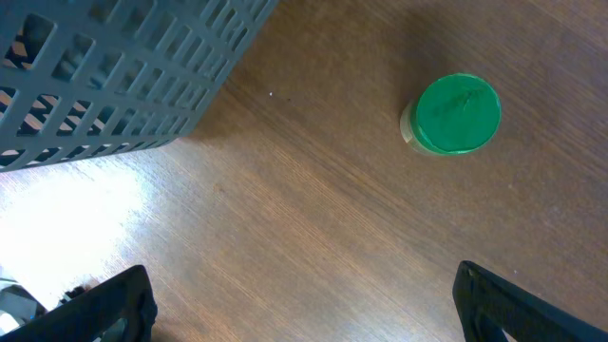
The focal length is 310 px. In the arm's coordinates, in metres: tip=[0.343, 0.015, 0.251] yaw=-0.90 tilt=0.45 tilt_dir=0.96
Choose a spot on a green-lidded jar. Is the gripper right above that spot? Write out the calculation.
Green-lidded jar: at (450, 122)
Spot straight below the gripper: (335, 196)
Gap right in the image: about 0.097 m
Gap up in the image: about 0.072 m
Image right, in the arm's axes = (cos(yaw), sin(yaw)) = (cos(-0.90), sin(-0.90)) = (0.622, -0.783)
Image up, in the arm's axes = (-sin(yaw), cos(yaw)) = (0.783, 0.622)
Move = gap right * image right + gap up * image up = 0.097 * (0.622, -0.783) + 0.072 * (0.783, 0.622) = (0.117, -0.031) m
Goal = tip + move = (0.343, 0.015) + (0.117, -0.031) = (0.460, -0.016) m
Distance to move = sqrt(0.117^2 + (-0.031)^2) = 0.121 m
Lined up (within 0.02 m)? 0.121 >= 0.02, so no
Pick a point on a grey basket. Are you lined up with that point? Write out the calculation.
Grey basket: at (117, 66)
Spot straight below the gripper: (335, 196)
Gap right in the image: about -0.124 m
Gap up in the image: about 0.093 m
Image right, in the arm's axes = (cos(yaw), sin(yaw)) = (cos(-0.90), sin(-0.90)) = (0.622, -0.783)
Image up, in the arm's axes = (-sin(yaw), cos(yaw)) = (0.783, 0.622)
Move = gap right * image right + gap up * image up = -0.124 * (0.622, -0.783) + 0.093 * (0.783, 0.622) = (-0.004, 0.155) m
Goal = tip + move = (0.343, 0.015) + (-0.004, 0.155) = (0.339, 0.170) m
Distance to move = sqrt((-0.004)^2 + 0.155^2) = 0.155 m
Lined up (within 0.02 m)? 0.155 >= 0.02, so no
